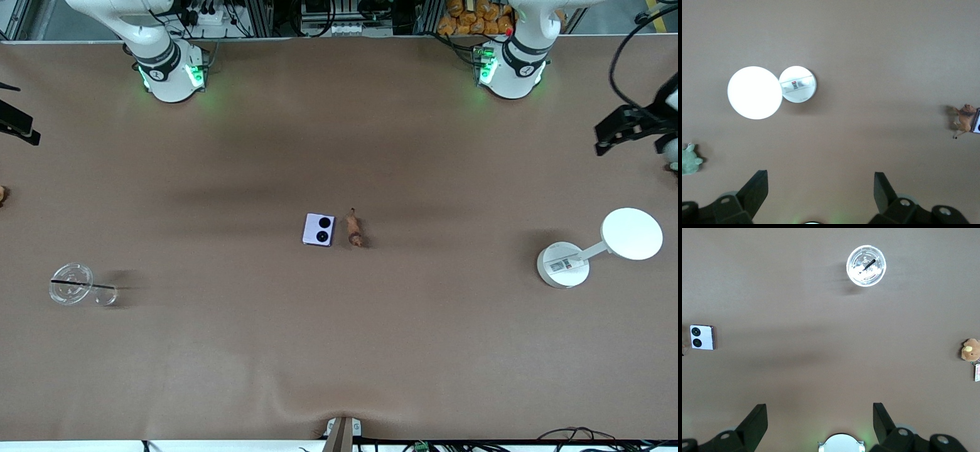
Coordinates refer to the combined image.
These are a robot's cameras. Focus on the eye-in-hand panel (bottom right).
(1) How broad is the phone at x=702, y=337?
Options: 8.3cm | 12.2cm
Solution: 8.3cm
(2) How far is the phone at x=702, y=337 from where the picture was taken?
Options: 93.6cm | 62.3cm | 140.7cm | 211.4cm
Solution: 62.3cm
